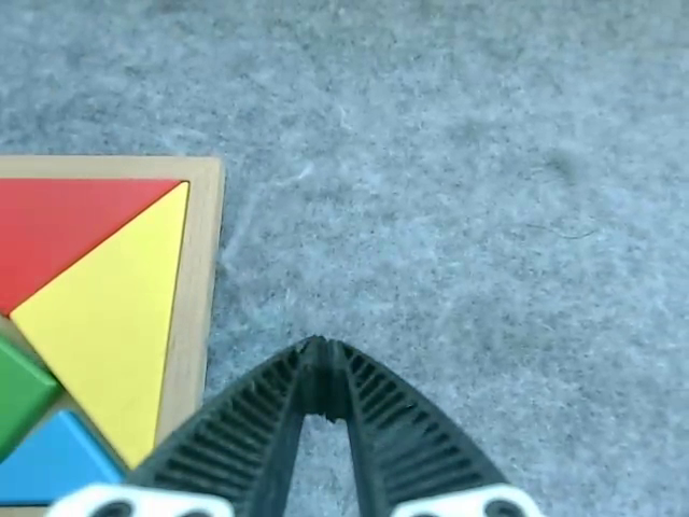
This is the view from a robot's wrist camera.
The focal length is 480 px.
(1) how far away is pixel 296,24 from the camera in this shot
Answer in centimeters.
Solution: 20.7
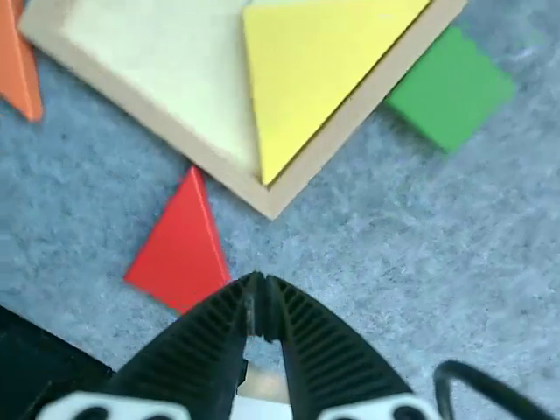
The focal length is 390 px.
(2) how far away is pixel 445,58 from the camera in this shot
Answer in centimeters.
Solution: 14.6
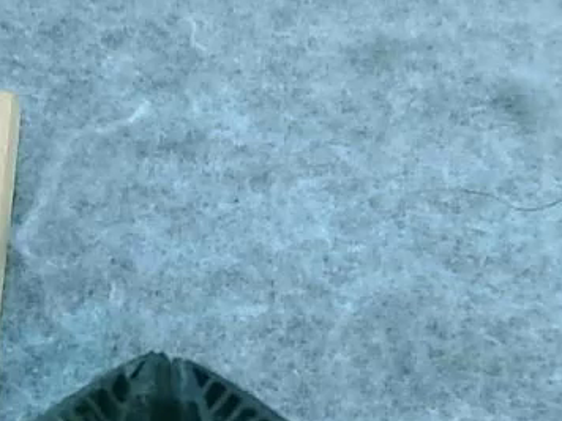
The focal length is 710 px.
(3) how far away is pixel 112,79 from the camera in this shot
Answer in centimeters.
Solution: 18.1
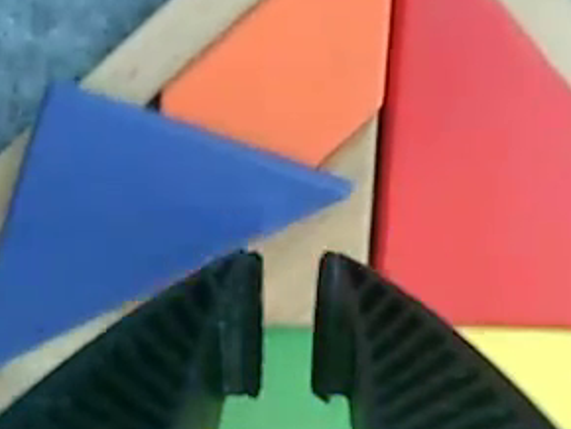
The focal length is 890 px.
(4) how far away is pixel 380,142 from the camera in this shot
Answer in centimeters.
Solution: 14.2
